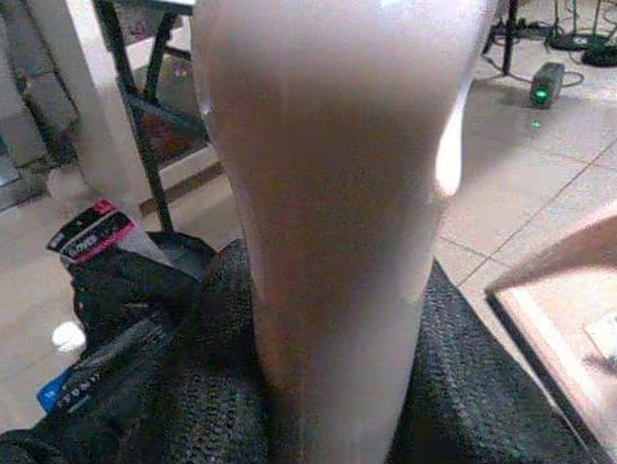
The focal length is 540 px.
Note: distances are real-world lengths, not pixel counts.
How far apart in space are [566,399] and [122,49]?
0.901m

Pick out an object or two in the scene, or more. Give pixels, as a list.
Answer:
- beige broom handle (339,216)

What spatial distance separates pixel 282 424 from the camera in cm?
6.3

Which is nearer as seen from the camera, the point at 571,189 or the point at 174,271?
the point at 174,271

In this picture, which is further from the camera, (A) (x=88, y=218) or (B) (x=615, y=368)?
(A) (x=88, y=218)

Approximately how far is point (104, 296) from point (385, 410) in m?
0.881

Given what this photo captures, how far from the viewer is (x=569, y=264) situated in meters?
0.631

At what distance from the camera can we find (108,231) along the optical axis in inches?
34.09

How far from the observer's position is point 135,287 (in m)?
0.861

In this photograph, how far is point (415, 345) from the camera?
0.064 meters

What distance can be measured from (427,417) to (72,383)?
0.815 metres

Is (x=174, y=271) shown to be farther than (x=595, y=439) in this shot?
Yes

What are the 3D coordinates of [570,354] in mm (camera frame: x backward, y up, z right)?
(-604, -134, 284)

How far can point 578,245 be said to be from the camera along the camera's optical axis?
614 mm

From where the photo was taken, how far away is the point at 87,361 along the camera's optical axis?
785 mm

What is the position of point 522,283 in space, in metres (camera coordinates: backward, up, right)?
(-0.646, -0.061, 0.249)

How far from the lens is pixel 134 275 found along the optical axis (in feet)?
2.837
